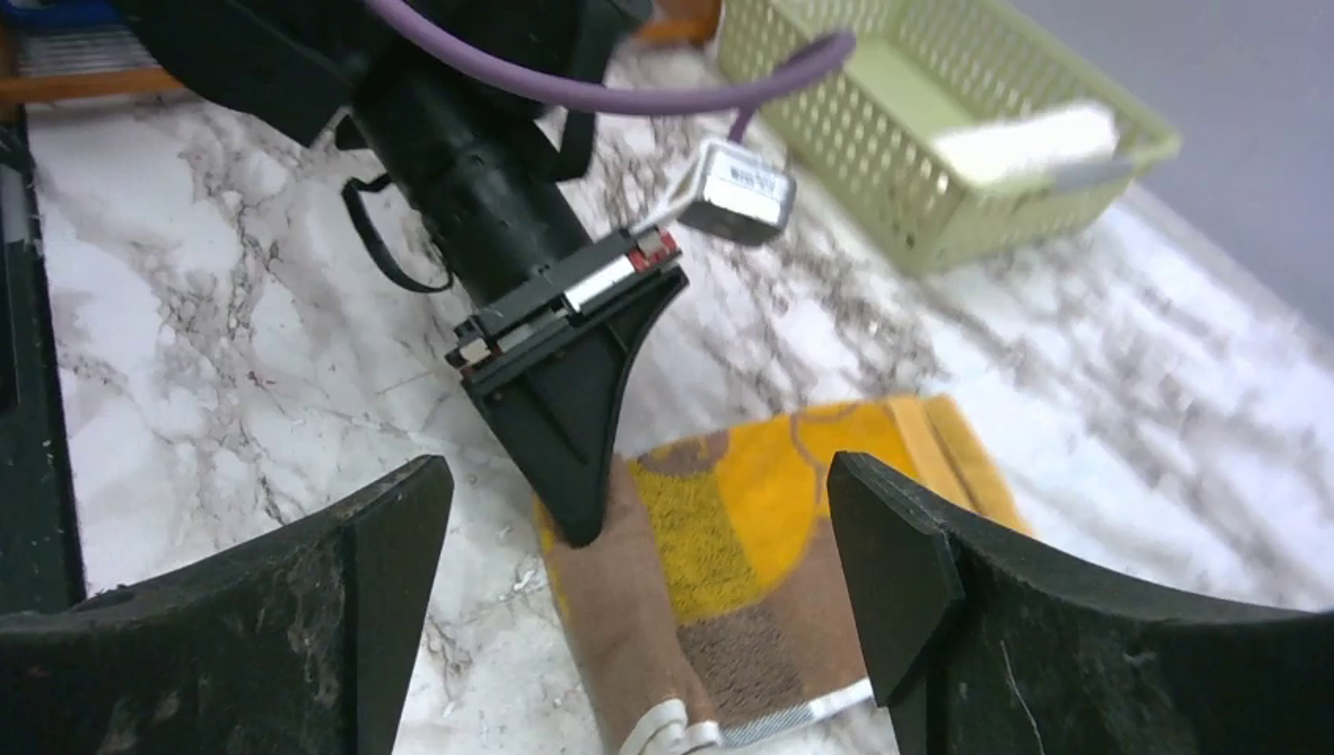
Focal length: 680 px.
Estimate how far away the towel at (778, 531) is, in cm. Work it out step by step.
Real size ~ 12.9 cm
Edges: (743, 427), (840, 709)
Apparent size = sqrt((840 - 743)**2 + (709 - 427)**2) = 298 px
Depth = focal length * real size / apparent size = 680 * 12.9 / 298 = 29.4 cm
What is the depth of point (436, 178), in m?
0.261
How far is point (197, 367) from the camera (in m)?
0.323
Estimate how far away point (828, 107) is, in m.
0.464
